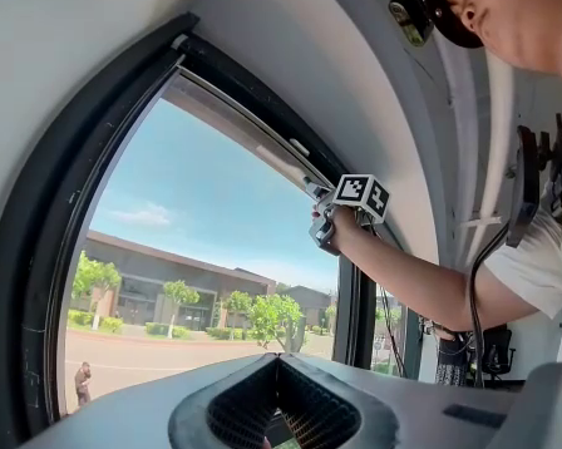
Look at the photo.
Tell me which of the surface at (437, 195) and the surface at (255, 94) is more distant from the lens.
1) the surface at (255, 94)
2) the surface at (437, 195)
2)
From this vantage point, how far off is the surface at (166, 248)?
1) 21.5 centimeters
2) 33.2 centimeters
2)
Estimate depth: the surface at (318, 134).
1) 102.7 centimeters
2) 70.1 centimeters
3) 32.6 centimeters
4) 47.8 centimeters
2)
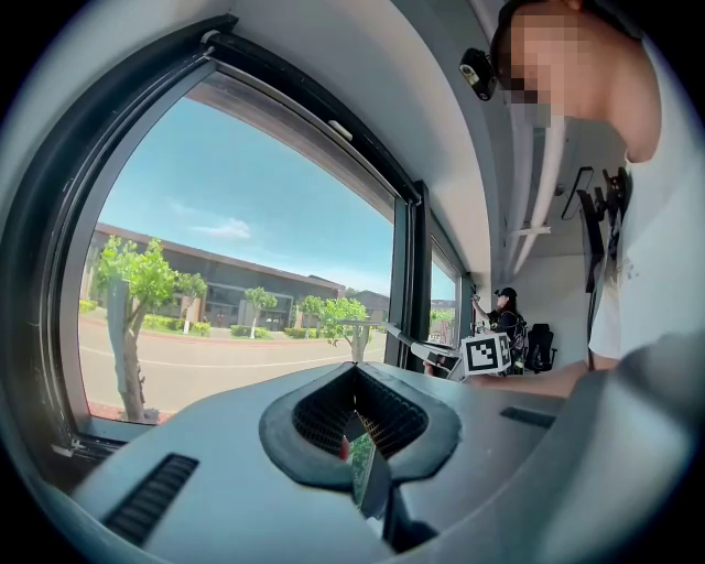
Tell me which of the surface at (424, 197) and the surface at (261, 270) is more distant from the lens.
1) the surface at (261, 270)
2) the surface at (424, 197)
2)
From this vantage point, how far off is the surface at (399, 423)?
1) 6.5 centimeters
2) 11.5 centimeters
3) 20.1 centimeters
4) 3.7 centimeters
1)
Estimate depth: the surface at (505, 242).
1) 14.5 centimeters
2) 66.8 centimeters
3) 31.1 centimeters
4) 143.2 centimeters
4)
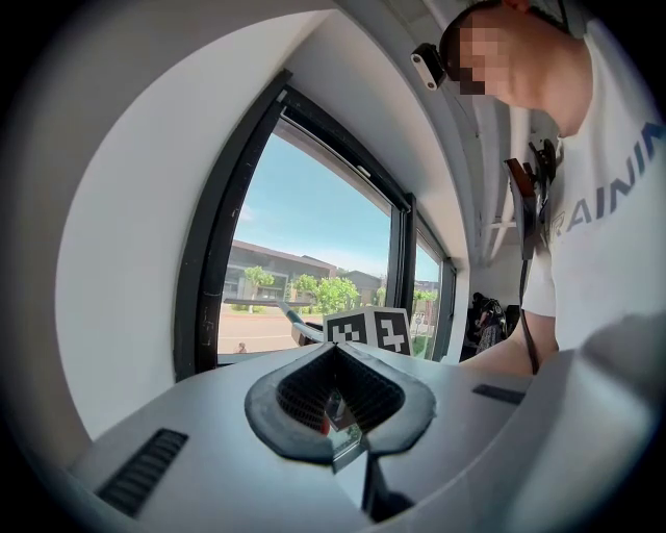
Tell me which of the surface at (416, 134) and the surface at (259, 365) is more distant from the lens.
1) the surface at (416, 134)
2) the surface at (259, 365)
1)
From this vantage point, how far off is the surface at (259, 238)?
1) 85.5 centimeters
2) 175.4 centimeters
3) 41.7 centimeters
3)
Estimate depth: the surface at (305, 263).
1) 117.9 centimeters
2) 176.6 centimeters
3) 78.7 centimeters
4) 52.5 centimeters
4)
